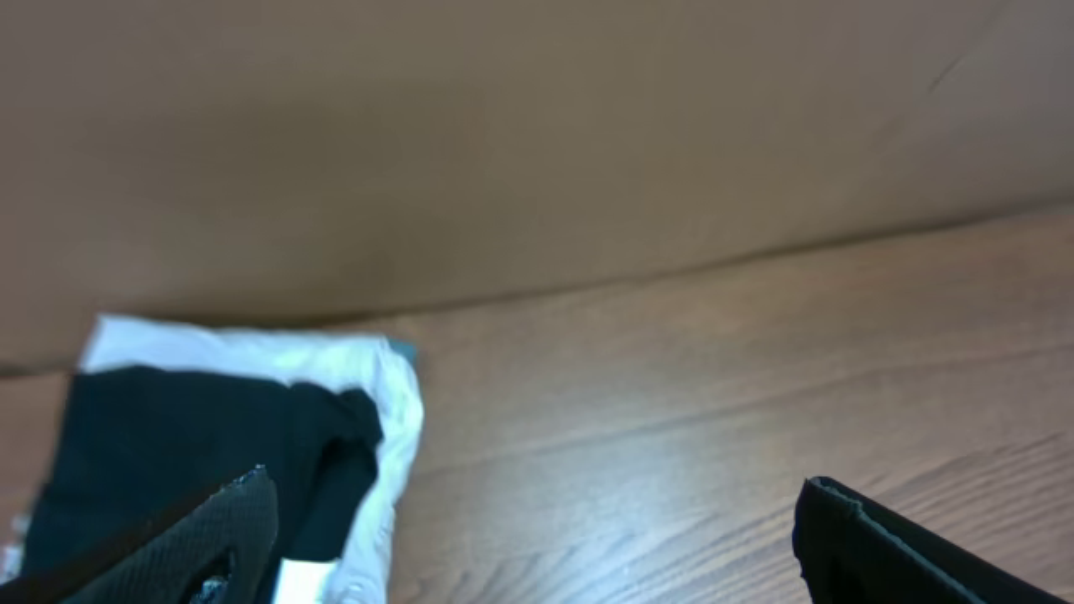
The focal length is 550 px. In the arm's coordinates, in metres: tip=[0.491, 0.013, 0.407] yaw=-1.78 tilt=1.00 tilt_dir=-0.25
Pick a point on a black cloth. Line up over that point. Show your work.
Black cloth: pixel (170, 430)
Going straight down, the gripper lands at: (503, 601)
Gap right in the image ≈ -0.222 m
Gap up in the image ≈ 0.087 m
Image right, in the arm's axes = (cos(yaw), sin(yaw)) = (cos(-1.78), sin(-1.78)) = (-0.208, -0.978)
Image up, in the arm's axes = (-sin(yaw), cos(yaw)) = (0.978, -0.208)
Move = gap right × image right + gap up × image up = -0.222 × (-0.208, -0.978) + 0.087 × (0.978, -0.208) = (0.131, 0.199) m
Target = tip + move = (0.491, 0.013) + (0.131, 0.199) = (0.622, 0.212) m
Distance to move = √(0.131² + 0.199²) = 0.238 m
Lined up already (within 0.02 m)? 0.238 ≥ 0.02, so no
